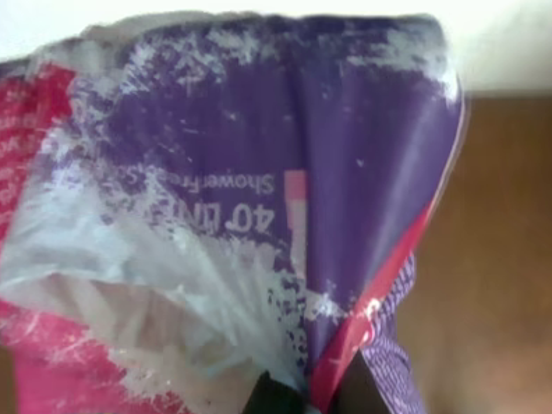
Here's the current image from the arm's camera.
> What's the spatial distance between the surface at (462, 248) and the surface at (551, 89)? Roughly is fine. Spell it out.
Forty-six centimetres
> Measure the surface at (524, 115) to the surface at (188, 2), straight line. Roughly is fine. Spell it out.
Sixty-four centimetres
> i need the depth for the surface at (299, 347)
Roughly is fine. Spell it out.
Eight centimetres
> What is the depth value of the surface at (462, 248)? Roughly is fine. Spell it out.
Sixty-four centimetres
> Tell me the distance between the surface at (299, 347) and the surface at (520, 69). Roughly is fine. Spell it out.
Eighty-five centimetres
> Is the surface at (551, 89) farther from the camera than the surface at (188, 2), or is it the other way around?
The surface at (551, 89)
